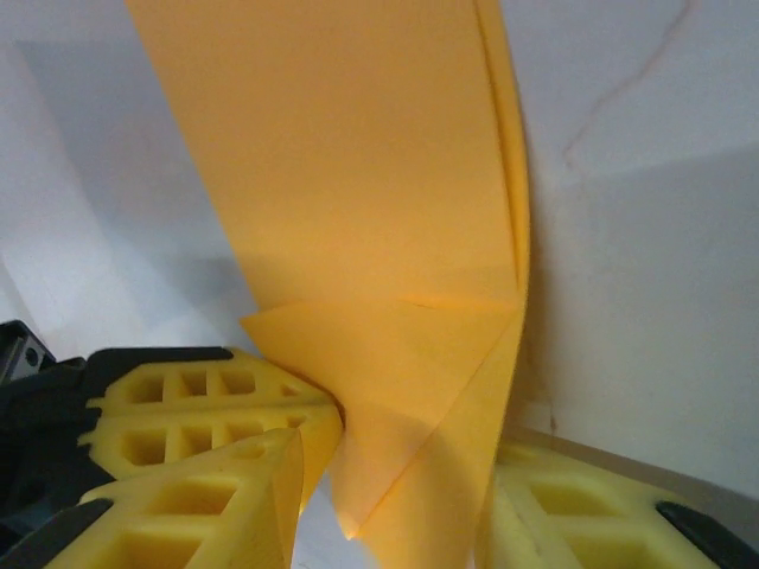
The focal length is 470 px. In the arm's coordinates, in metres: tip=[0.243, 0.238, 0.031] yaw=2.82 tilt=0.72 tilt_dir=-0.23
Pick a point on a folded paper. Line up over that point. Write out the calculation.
Folded paper: pixel (355, 177)
Going straight down, the gripper lands at: (438, 400)
Gap right in the picture ≈ -0.026 m
Gap up in the picture ≈ 0.046 m
Picture right, in the arm's axes = (cos(yaw), sin(yaw)) = (cos(2.82), sin(2.82)) = (-0.949, 0.316)
Picture up, in the arm's axes = (-sin(yaw), cos(yaw)) = (-0.316, -0.949)
Move = gap right · picture right + gap up · picture up = -0.026 · (-0.949, 0.316) + 0.046 · (-0.316, -0.949) = (0.010, -0.052) m
Goal = tip + move = (0.243, 0.238) + (0.010, -0.052) = (0.253, 0.186) m
Length of the move = √(0.010² + (-0.052)²) = 0.053 m
Lined up before moving (within 0.02 m)? 0.053 ≥ 0.02, so no
